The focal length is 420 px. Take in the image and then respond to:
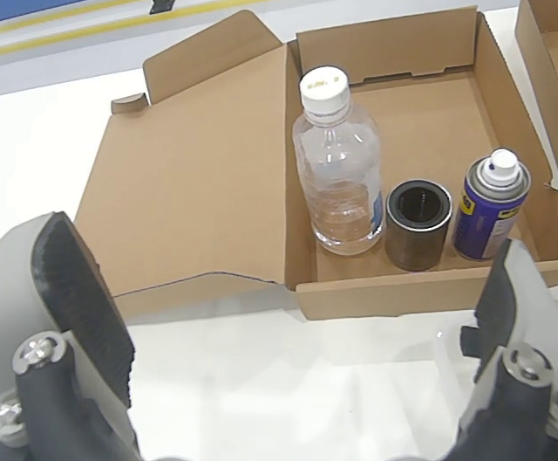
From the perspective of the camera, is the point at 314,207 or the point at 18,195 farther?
the point at 18,195

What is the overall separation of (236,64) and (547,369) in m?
0.488

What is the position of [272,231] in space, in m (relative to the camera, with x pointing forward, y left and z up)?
(0.347, 0.005, -0.001)

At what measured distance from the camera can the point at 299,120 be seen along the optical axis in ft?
1.047

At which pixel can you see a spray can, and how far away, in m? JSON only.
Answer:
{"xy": [493, 207], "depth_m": 0.291}

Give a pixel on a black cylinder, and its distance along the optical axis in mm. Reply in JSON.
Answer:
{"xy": [418, 223], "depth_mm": 314}

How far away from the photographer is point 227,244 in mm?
362

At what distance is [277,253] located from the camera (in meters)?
0.333

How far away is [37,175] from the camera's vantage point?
547mm

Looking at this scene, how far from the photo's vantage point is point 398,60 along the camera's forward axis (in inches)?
18.83

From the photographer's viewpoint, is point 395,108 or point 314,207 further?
point 395,108

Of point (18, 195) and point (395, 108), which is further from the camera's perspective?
point (18, 195)

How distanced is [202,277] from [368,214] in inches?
5.67

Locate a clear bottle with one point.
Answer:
(336, 175)

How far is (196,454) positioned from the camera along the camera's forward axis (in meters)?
0.332

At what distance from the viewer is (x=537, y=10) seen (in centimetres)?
46.6

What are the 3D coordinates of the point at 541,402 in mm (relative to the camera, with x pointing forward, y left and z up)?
(75, -49, -32)

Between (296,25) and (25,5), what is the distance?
1.739 m

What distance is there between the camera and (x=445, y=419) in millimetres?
307

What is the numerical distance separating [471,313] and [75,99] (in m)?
0.602
